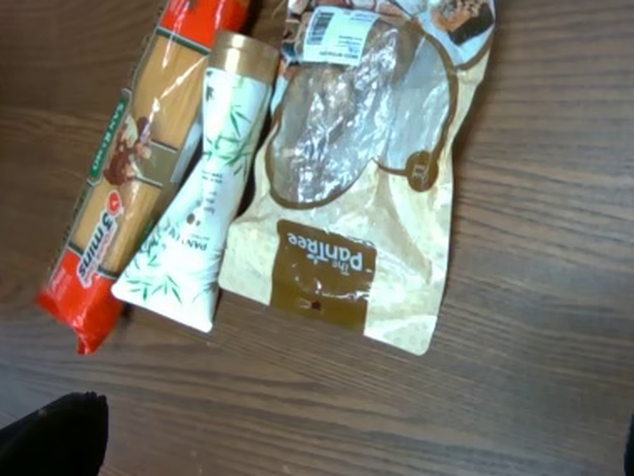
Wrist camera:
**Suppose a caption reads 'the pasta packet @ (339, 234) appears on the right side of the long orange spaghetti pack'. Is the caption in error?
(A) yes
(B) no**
B

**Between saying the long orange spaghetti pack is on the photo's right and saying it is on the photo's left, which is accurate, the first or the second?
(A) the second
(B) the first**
A

